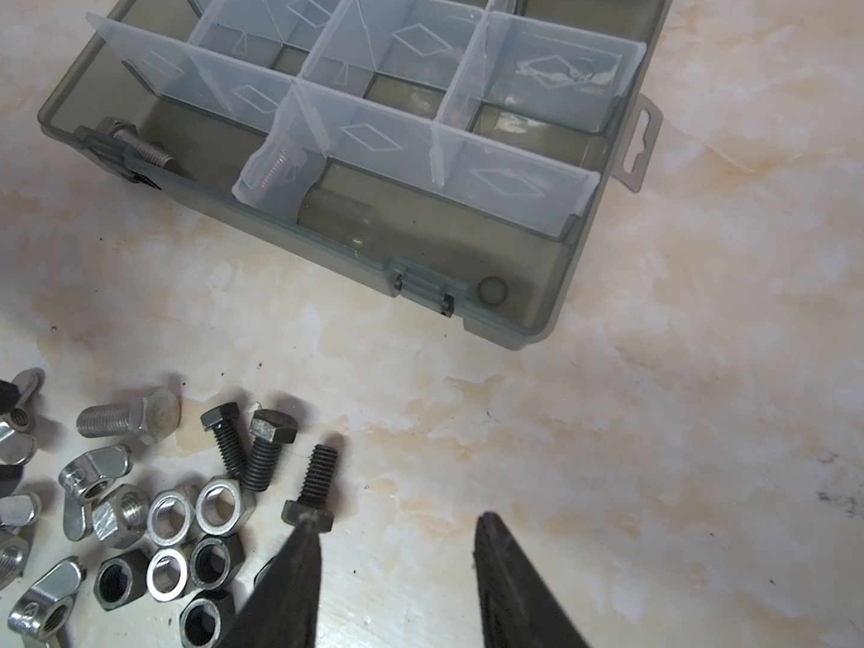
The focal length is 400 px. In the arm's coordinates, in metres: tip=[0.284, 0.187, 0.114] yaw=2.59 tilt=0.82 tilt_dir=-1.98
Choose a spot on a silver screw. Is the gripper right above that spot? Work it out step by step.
Silver screw: at (144, 419)
Spot straight below the gripper: (428, 498)
Gap right in the picture ≈ -0.137 m
Gap up in the picture ≈ 0.036 m
Picture right, in the arm's axes = (cos(yaw), sin(yaw)) = (cos(2.59), sin(2.59)) = (-0.852, 0.524)
Picture up, in the arm's axes = (-sin(yaw), cos(yaw)) = (-0.524, -0.852)
Move = gap right * picture right + gap up * picture up = -0.137 * (-0.852, 0.524) + 0.036 * (-0.524, -0.852) = (0.098, -0.102) m
New position = tip + move = (0.284, 0.187) + (0.098, -0.102) = (0.382, 0.085) m
Length of the move = sqrt(0.098^2 + (-0.102)^2) = 0.141 m
Lined up (within 0.02 m)? 0.141 >= 0.02, so no
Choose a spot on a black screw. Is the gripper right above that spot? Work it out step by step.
Black screw: at (315, 471)
Spot straight below the gripper: (428, 498)
Gap right in the picture ≈ -0.052 m
Gap up in the picture ≈ 0.012 m
Picture right, in the arm's axes = (cos(yaw), sin(yaw)) = (cos(2.59), sin(2.59)) = (-0.852, 0.524)
Picture up, in the arm's axes = (-sin(yaw), cos(yaw)) = (-0.524, -0.852)
Move = gap right * picture right + gap up * picture up = -0.052 * (-0.852, 0.524) + 0.012 * (-0.524, -0.852) = (0.038, -0.037) m
New position = tip + move = (0.284, 0.187) + (0.038, -0.037) = (0.322, 0.150) m
Length of the move = sqrt(0.038^2 + (-0.037)^2) = 0.053 m
Lined up (within 0.02 m)? 0.053 >= 0.02, so no
